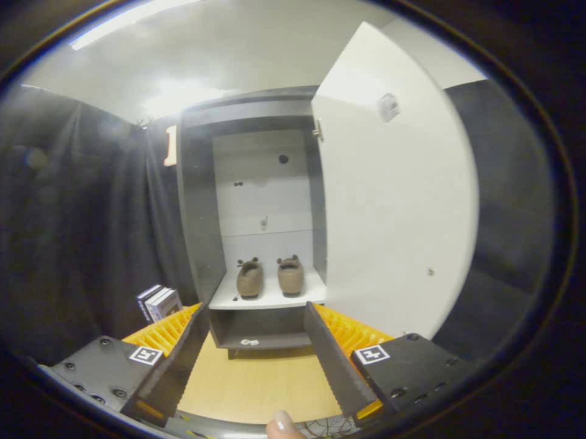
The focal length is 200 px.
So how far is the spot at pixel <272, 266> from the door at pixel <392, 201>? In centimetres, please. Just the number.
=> 61.6
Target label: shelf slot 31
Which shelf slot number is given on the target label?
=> 31
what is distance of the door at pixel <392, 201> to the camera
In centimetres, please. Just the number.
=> 23.7
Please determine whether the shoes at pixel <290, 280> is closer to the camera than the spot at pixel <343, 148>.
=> No.
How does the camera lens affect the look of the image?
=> Fisheye distortion with dark, rounded edges
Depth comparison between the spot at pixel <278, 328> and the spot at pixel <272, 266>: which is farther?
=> spot at pixel <272, 266>
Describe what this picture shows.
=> A wide-angle view from a gripper with yellow and black jaws facing an open cabinet that has a pair of brown shoes on a shelf.
